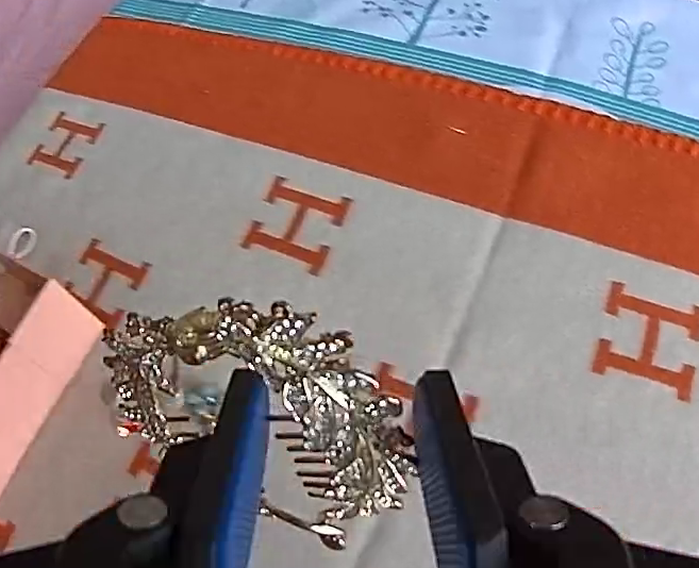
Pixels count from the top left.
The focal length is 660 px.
(1) point (543,550) further from lens than point (297,236)
Answer in JSON.
Solution: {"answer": false}
(2) the depth at point (147,356) (centimetres)? Answer in JSON.
Solution: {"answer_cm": 14.0}
(3) Give me the range from the camera to point (89,45). (Unit: centimetres) Answer in JSON.
Solution: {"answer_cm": 42.0}
(4) please estimate depth for point (673,153)
(Unit: centimetres) Answer in JSON.
Solution: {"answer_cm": 29.4}
(5) Give me the depth of point (547,115). (Unit: centimetres) Answer in JSON.
Solution: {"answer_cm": 31.8}
(6) How far are point (89,45) and point (547,115) from each other (centimetres)? Answer in JSON.
Solution: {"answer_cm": 31.9}
(7) At what distance from the camera does point (346,170) appear (centimetres)? Answer in JSON.
Solution: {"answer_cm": 32.5}
